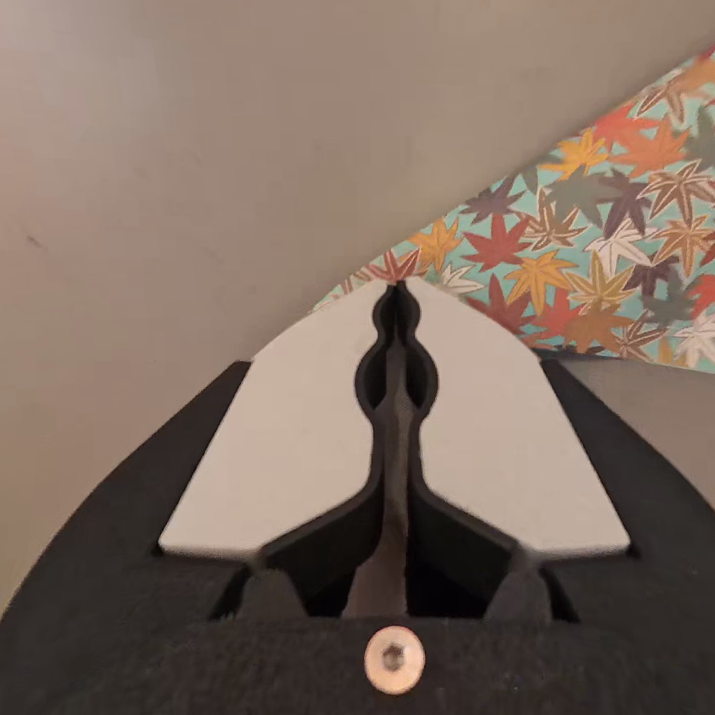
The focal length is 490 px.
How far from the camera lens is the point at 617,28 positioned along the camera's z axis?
0.148 m

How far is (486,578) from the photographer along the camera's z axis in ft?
0.229

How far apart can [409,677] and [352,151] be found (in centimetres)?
14.9

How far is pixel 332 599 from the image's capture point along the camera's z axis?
145 millimetres

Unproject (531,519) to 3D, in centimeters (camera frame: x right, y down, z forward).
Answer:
(2.4, 2.2, 6.6)

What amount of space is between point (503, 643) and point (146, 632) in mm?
39

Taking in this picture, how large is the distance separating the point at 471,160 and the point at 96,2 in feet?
0.504

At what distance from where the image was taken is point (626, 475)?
0.070 metres

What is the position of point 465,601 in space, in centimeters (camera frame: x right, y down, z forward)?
(3.2, 6.7, 13.9)

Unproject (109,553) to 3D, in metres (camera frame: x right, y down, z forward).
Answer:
(-0.031, 0.025, 0.068)

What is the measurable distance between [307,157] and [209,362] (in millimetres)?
75

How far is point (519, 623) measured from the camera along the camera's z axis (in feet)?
0.172

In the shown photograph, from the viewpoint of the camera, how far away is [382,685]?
0.053m

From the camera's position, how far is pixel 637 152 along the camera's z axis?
123mm

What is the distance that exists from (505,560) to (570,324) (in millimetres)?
87

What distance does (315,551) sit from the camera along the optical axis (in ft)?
0.231

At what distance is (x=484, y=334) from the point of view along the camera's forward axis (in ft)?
0.328
